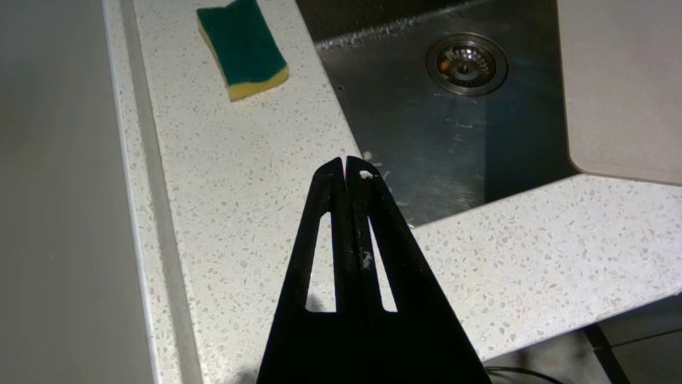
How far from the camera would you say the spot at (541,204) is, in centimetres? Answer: The spot at (541,204) sits about 35.0 centimeters away.
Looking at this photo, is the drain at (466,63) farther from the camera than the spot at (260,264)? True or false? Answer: true
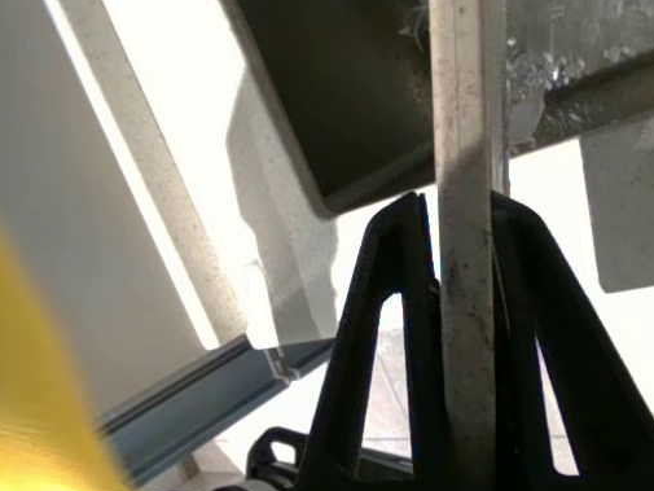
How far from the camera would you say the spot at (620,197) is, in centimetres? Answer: The spot at (620,197) sits about 47.0 centimeters away.
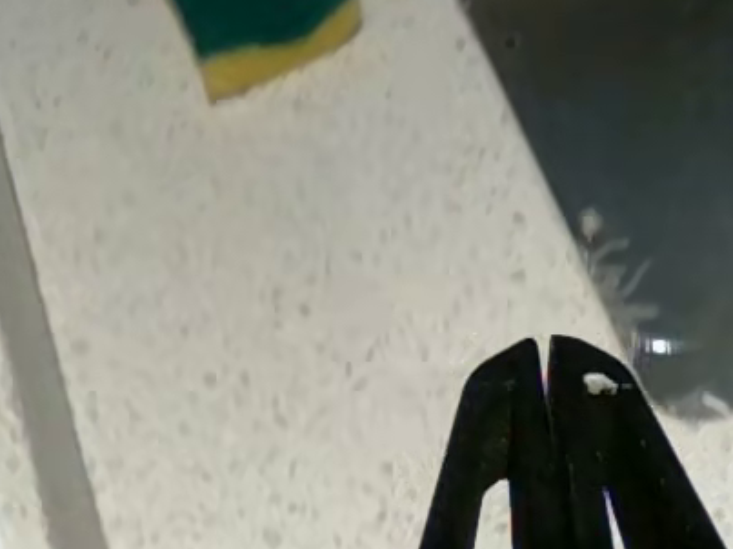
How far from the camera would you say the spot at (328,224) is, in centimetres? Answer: The spot at (328,224) sits about 36.5 centimeters away.
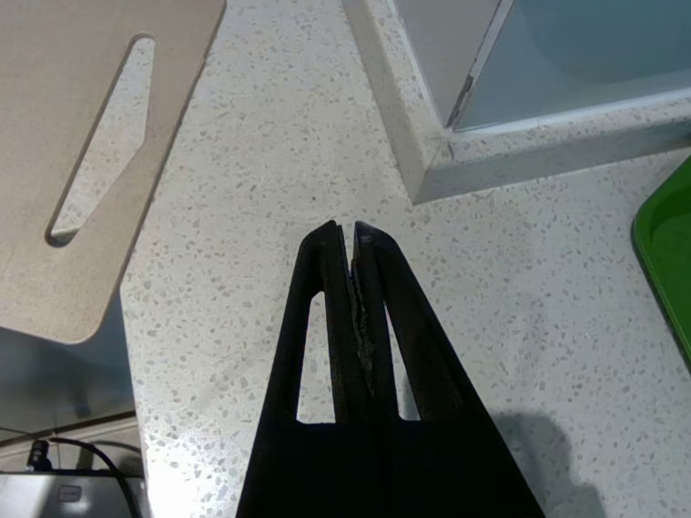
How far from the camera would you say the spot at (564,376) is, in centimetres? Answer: The spot at (564,376) sits about 29.5 centimeters away.
